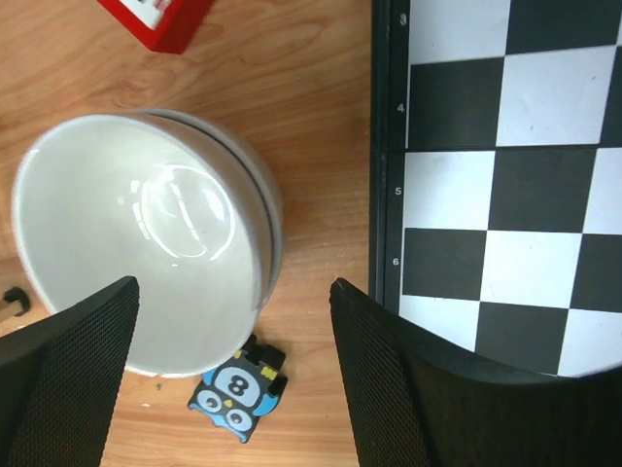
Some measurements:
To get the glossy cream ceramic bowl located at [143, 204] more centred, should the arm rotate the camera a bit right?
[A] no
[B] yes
[A] no
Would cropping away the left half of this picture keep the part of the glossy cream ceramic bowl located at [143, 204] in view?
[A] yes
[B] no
[B] no
